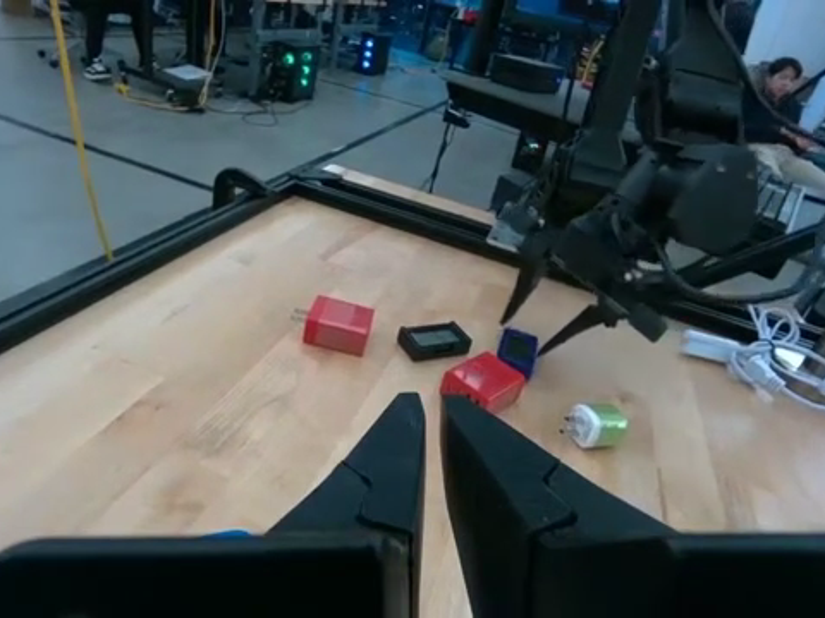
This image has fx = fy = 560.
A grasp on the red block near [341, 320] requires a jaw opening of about 5.4 cm.
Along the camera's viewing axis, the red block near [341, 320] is 49.4 cm out.
